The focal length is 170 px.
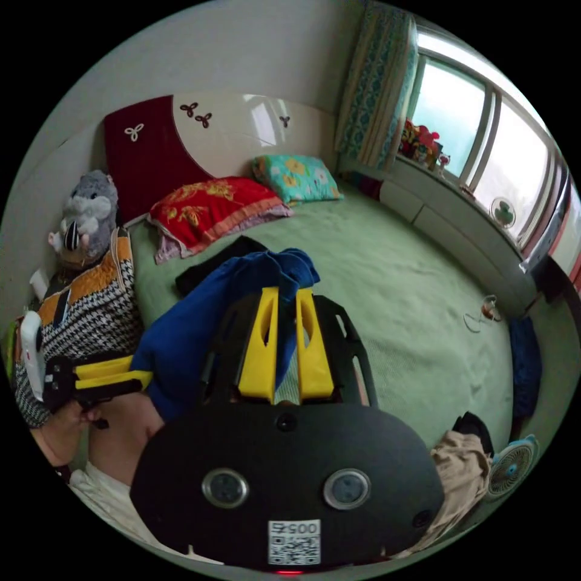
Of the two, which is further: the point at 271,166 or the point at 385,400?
the point at 271,166

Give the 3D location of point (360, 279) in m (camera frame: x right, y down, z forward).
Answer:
(0.270, -0.062, 0.638)

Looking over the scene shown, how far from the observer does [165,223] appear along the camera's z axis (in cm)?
54.2

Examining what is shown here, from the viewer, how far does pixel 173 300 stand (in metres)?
0.47

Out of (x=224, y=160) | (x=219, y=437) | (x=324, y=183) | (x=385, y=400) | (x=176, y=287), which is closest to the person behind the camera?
(x=219, y=437)

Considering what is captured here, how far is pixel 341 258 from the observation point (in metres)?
0.70

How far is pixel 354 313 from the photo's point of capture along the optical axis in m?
0.53

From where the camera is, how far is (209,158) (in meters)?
0.70

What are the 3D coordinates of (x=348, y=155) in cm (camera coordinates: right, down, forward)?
(52.6, -131.4, 122.6)

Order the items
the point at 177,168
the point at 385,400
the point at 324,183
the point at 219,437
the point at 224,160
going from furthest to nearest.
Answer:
the point at 324,183 > the point at 224,160 > the point at 177,168 > the point at 385,400 > the point at 219,437

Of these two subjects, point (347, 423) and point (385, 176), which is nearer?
point (347, 423)

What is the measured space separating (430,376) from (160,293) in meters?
0.96

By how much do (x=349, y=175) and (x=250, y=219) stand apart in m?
1.34

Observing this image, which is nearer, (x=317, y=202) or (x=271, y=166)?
(x=271, y=166)

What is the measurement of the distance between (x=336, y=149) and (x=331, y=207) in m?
0.85

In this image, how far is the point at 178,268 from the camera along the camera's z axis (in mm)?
540

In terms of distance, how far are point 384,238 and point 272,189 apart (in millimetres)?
721

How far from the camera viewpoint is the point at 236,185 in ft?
2.41

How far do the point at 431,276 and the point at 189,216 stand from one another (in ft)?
4.19

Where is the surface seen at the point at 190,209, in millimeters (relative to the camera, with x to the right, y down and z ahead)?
(-437, -366, 592)

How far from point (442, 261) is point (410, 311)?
80.6cm

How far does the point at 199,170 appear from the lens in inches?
27.65

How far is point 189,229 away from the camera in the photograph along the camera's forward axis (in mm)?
590
